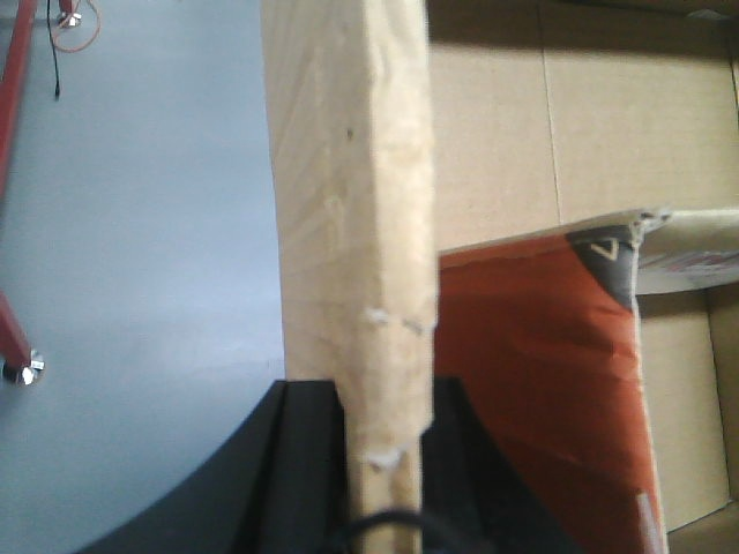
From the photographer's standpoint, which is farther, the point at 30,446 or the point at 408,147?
the point at 30,446

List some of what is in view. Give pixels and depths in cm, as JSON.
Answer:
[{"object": "box wall", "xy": [353, 230], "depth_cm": 10.1}]

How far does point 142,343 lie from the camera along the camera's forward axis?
106.2cm

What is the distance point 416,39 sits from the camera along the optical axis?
0.090 meters

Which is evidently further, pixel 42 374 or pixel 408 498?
pixel 42 374

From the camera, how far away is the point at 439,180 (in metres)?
0.298

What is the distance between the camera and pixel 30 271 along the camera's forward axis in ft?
3.470

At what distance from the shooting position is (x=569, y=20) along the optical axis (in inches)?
13.48

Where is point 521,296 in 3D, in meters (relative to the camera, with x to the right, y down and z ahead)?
(0.056, 0.015, 0.196)

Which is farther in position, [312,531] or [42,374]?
[42,374]

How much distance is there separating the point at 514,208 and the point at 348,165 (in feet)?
0.729

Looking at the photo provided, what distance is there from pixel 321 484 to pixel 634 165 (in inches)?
12.55

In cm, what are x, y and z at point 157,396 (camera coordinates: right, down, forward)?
(-36.6, 26.4, 105.6)

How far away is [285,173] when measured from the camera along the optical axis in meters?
0.173

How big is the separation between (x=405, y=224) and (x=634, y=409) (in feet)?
0.365

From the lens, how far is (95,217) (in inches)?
42.08

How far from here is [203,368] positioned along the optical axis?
3.508 ft

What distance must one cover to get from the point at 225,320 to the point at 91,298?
245 millimetres
